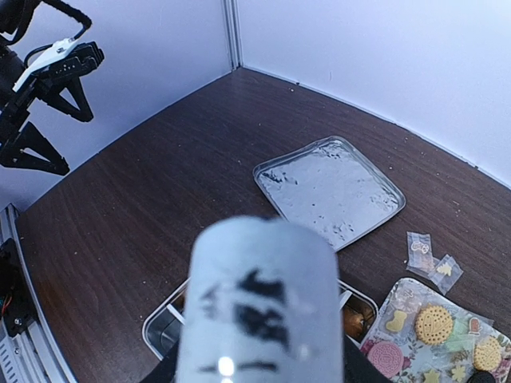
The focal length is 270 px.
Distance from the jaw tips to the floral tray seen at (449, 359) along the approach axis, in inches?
About 2.4 inches, forward only.
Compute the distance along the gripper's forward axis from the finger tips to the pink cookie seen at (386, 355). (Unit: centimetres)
Around 8.4 centimetres forward.
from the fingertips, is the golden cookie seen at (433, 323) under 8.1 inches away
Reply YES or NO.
NO
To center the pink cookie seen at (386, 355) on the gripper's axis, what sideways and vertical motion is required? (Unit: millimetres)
To line the gripper up with the pink cookie seen at (386, 355) in its own frame, it should move 139 millimetres right and 179 millimetres down.
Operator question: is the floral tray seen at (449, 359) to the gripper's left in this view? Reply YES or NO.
NO
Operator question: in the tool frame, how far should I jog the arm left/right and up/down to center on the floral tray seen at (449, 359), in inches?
To line the gripper up with the floral tray seen at (449, 359) in its own frame, it should move 8.8 inches right and 7.3 inches down.
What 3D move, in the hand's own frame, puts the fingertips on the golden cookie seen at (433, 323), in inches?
The gripper should go 7.9 inches right, 6.1 inches down and 3.9 inches forward.
